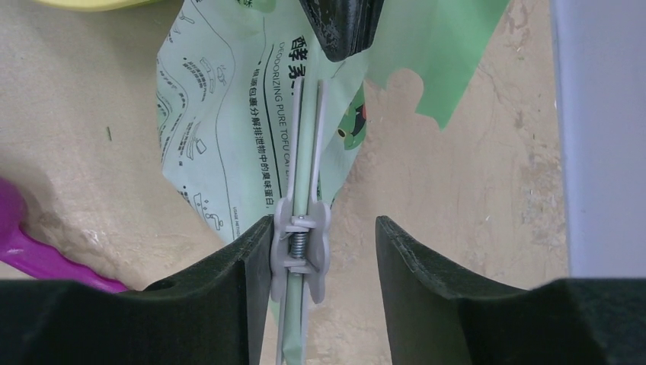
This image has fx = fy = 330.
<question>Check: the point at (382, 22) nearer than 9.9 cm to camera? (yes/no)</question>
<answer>no</answer>
